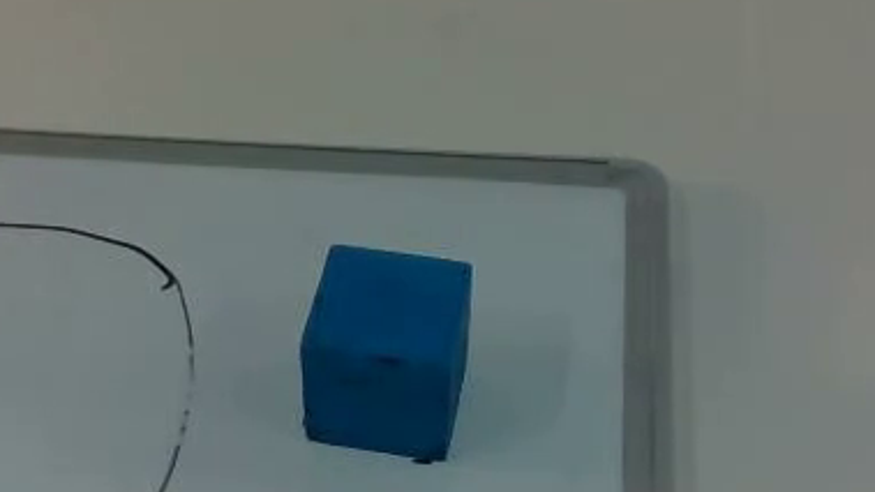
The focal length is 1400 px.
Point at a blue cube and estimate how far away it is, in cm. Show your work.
Position in the image: (386, 349)
Endpoints: (368, 449), (400, 253)
Size in the image = √((400 - 368)² + (449 - 253)²) = 199 px
Actual size ≈ 6.7 cm
Distance from the camera = focal length · actual size / size in the image = 1400 · 6.7 / 199 = 47.1 cm
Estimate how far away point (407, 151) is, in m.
0.596
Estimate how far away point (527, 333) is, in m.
0.523
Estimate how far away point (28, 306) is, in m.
0.538
